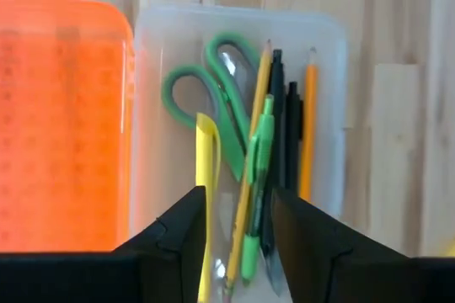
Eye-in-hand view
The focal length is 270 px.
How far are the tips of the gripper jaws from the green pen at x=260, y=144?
7.8 cm
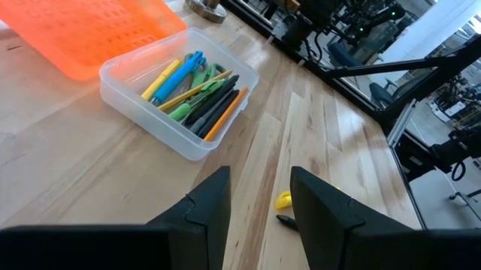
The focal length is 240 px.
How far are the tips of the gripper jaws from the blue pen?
27.6 cm
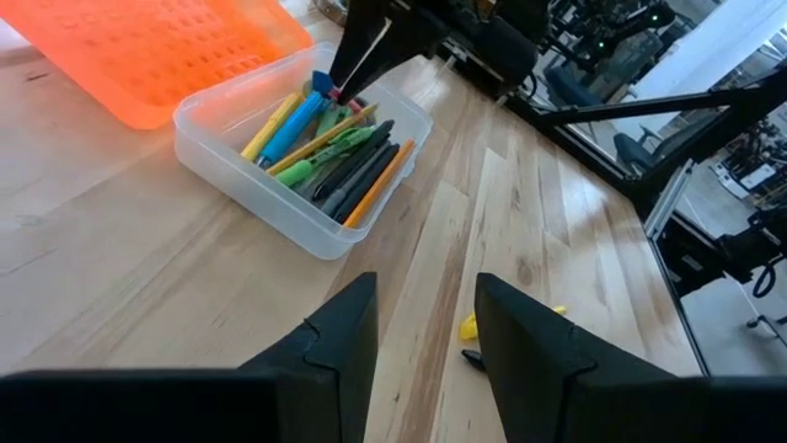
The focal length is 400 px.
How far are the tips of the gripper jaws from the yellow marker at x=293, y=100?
26.2 cm
